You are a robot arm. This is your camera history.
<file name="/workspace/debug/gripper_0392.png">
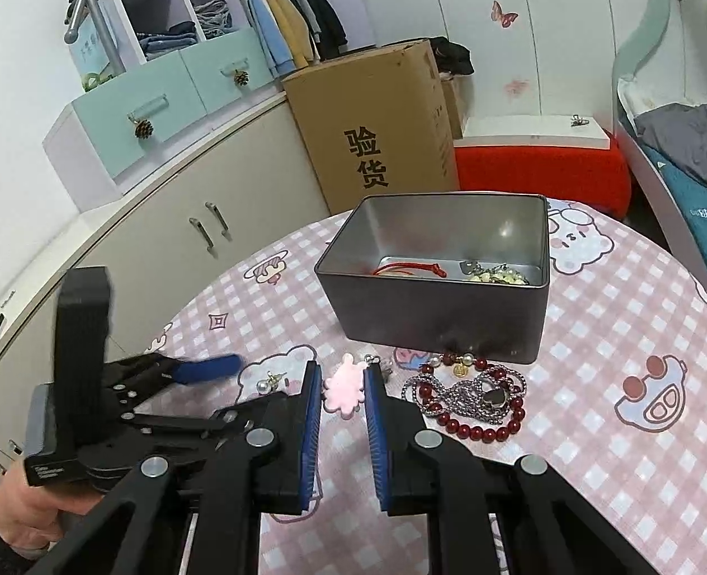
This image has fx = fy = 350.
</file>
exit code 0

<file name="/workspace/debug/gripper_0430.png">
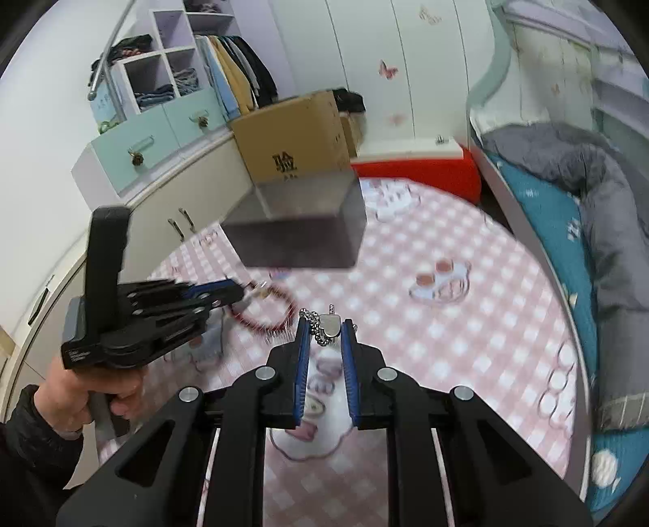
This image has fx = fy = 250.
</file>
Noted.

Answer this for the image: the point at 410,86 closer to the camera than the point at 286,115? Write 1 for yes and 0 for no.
0

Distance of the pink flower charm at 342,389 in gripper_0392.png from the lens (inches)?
4.8 inches, roughly.

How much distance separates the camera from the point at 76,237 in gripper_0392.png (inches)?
24.0 inches or so.

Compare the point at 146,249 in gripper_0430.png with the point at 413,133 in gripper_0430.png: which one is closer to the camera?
The point at 146,249 in gripper_0430.png, it seems.

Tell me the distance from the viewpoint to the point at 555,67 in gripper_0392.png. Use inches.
Depth: 43.6 inches.

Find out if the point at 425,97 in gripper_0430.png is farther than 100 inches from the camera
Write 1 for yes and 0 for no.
0

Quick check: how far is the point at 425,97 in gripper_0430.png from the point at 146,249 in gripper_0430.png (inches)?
Estimated: 66.9 inches.

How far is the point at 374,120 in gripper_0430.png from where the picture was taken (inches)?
Its depth is about 57.4 inches.

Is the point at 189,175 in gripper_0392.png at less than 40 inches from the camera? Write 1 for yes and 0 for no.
1

